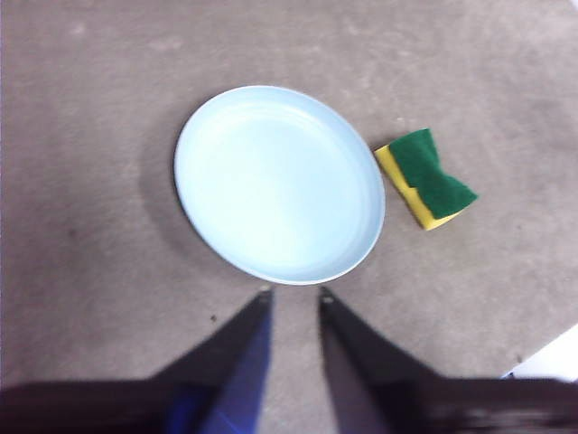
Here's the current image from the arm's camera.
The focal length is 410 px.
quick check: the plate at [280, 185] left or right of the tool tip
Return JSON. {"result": "left"}
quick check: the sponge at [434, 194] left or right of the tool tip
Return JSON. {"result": "right"}
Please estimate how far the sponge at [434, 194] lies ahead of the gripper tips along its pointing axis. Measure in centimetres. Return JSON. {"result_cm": 32.0}
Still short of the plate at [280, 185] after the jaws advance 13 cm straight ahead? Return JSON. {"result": true}
